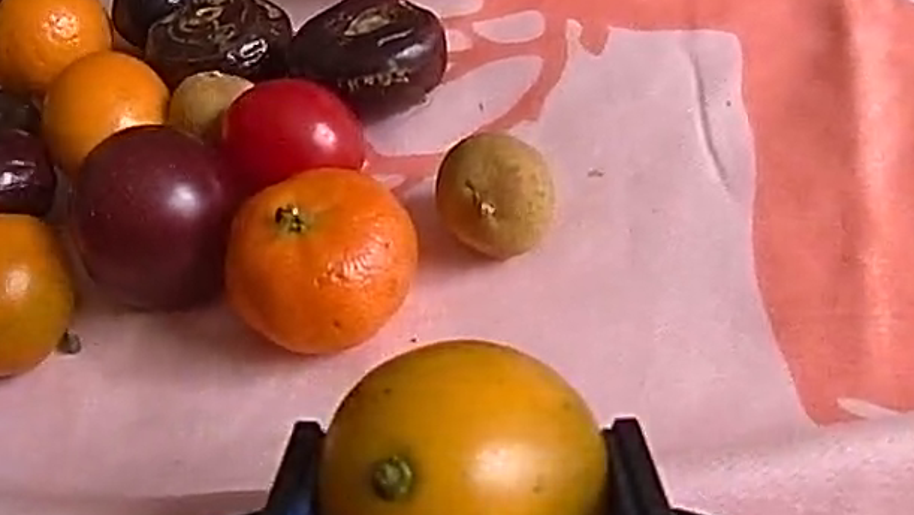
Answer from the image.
Question: With y growing downward, would a filter keeping objects whose y is smaller than the y of the smooth yellow-orange fruit @ (x=462, y=479) keep the lone longan?
Answer: yes

Question: Reading the image from its top edge downward, does the lone longan come after the smooth yellow-orange fruit @ (x=462, y=479)?
Answer: no

